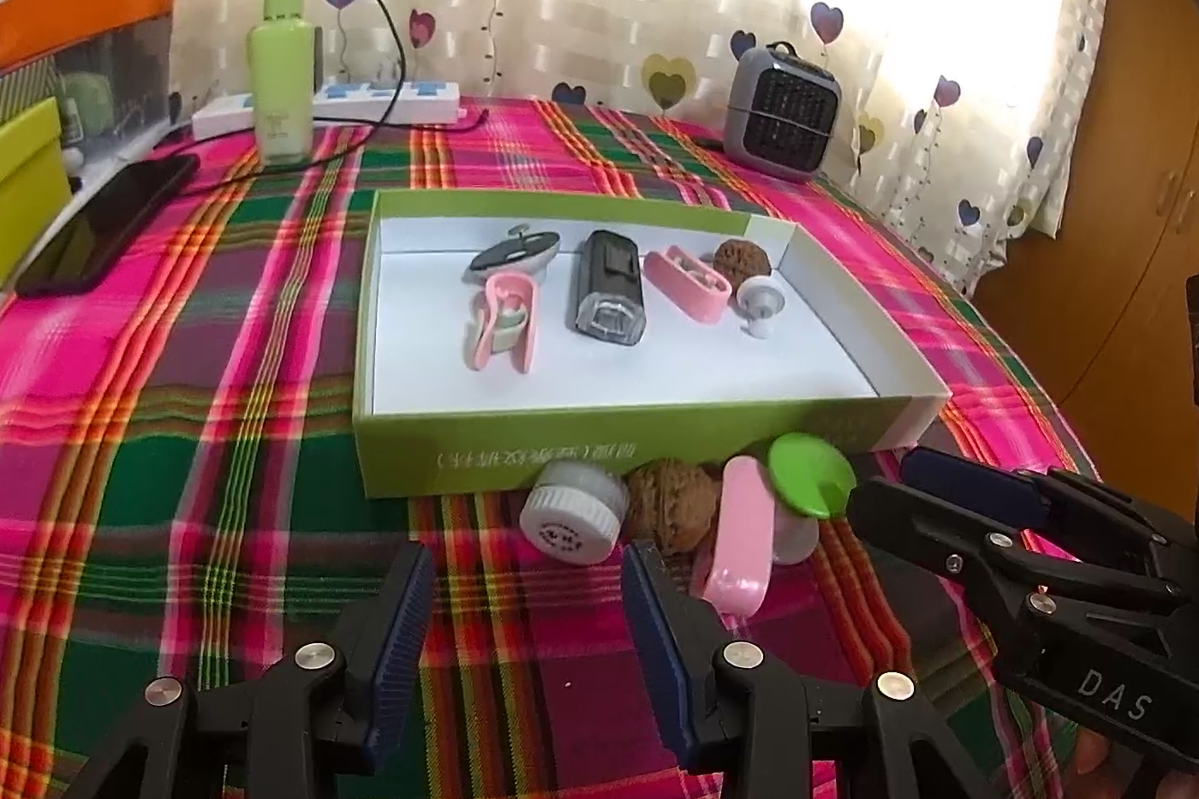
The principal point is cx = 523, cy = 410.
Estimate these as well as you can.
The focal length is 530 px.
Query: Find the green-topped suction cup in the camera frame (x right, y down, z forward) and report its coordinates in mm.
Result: (85, 21, 141)
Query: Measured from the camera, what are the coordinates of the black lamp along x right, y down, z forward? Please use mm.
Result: (33, -49, 205)
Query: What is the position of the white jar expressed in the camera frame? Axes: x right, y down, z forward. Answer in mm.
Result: (12, 24, 132)
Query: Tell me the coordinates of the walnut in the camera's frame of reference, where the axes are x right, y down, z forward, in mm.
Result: (40, 26, 141)
